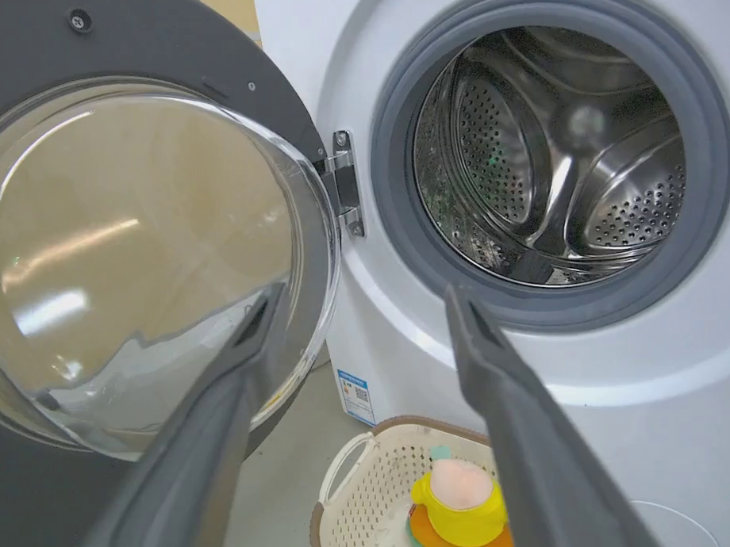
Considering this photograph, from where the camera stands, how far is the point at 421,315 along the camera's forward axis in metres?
0.546

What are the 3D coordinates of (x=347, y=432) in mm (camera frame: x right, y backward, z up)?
(-34, -768, -314)

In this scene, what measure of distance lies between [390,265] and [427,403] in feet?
0.730

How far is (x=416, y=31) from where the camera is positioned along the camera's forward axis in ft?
1.248

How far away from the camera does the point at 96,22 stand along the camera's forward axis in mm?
307

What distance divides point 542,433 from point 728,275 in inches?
14.17

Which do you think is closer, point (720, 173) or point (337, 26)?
point (720, 173)

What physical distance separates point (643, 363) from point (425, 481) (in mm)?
299

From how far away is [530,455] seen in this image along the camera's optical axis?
0.217 feet

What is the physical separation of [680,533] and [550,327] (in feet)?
0.897

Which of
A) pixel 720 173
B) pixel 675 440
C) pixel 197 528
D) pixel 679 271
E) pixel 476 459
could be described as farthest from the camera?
pixel 476 459

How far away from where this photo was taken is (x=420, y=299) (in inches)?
21.01

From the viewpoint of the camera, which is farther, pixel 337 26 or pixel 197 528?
pixel 337 26

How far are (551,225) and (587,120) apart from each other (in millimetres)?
198

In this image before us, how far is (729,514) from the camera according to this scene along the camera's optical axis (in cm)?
37.4

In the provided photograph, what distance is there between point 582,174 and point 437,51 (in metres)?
0.442

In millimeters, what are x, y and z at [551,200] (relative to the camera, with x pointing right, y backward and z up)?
(353, -735, 139)

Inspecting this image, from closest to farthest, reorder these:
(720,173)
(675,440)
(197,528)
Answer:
1. (197,528)
2. (720,173)
3. (675,440)

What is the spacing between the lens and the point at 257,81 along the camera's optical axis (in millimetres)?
400

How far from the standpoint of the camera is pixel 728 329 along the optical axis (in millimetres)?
325

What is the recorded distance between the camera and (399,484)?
1.966ft

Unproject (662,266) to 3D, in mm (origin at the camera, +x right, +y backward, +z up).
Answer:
(260, -337, 6)

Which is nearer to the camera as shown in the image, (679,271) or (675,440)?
(679,271)
